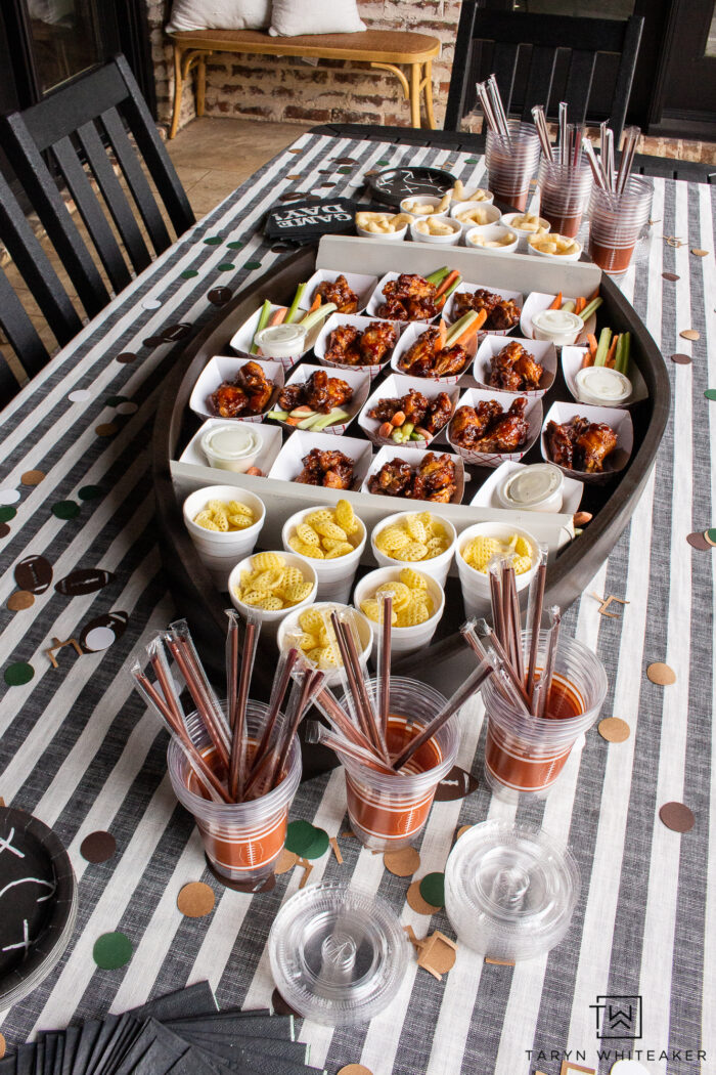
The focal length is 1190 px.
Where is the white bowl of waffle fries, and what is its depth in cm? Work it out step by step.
Pixel: (327, 545)
Edge pixels: (315, 508), (347, 601)
Apparent size = √((347 − 315)² + (601 − 508)²) = 98 px
Physical size ≈ 9.8 cm
Distance from the camera = focal length × physical size / apparent size = 1190 × 9.8 / 98 = 119.0 cm
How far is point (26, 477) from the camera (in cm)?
141.1
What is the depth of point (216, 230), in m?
1.996
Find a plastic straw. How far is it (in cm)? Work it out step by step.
Pixel: (447, 712)
Edge pixels: (394, 769), (490, 663)
Apparent size = √((490 − 394)² + (769 − 663)²) = 143 px
Physical size ≈ 11.3 cm
Distance from the camera = focal length × physical size / apparent size = 1190 × 11.3 / 143 = 94.0 cm
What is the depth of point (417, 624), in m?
1.095
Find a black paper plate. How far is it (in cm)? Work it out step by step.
Pixel: (408, 183)
Edge pixels: (367, 187), (454, 178)
Apparent size = √((454 − 367)² + (187 − 178)²) = 87 px
Physical size ≈ 15.3 cm
Distance from the camera = focal length × physical size / apparent size = 1190 × 15.3 / 87 = 209.3 cm
